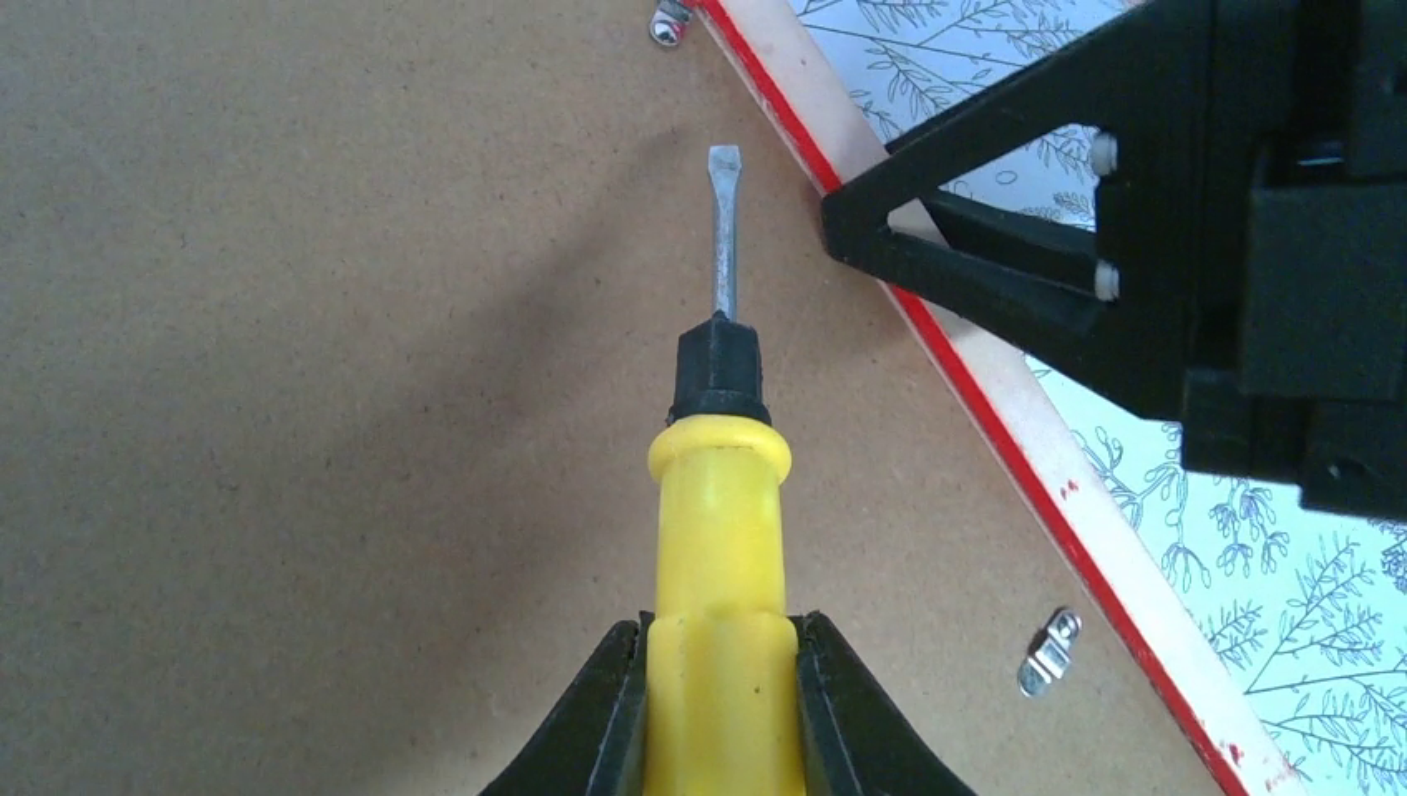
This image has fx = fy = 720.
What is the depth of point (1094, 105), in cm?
10.6
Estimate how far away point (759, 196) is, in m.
0.163
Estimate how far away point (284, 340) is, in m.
0.128
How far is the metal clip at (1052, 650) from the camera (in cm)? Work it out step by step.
Physical size ≈ 2.3 cm
Edges: (1029, 697), (1072, 611)
Apparent size = √((1072 − 1029)² + (697 − 611)²) = 96 px
Depth = focal length × physical size ÷ apparent size = 720 × 2.3 ÷ 96 = 17.2 cm
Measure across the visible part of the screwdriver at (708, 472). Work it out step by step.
Physical size ≈ 1.8 cm
Edges: (653, 475), (789, 469)
Apparent size = √((789 − 653)² + (475 − 469)²) = 136 px
